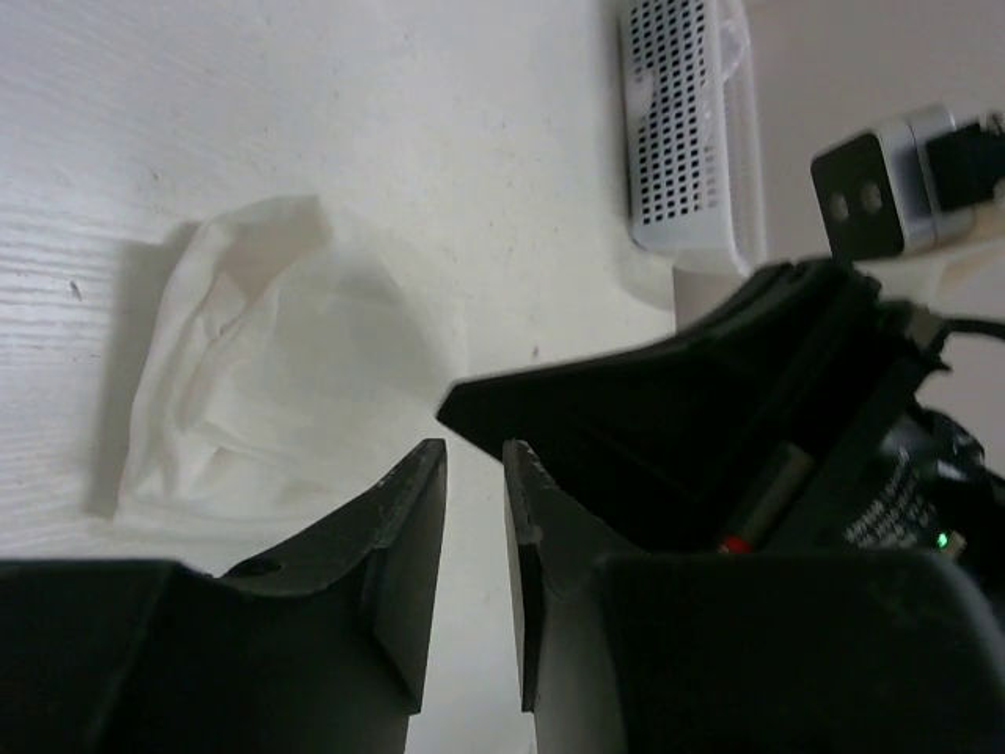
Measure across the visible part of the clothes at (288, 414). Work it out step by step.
Real size: about 15.2 cm
Opposite edges: (255, 534), (345, 208)
Size in pixels = sqrt((345 - 255)^2 + (534 - 208)^2) = 338 px
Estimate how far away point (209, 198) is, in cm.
23.0
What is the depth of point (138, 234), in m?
0.207
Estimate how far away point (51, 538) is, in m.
0.180
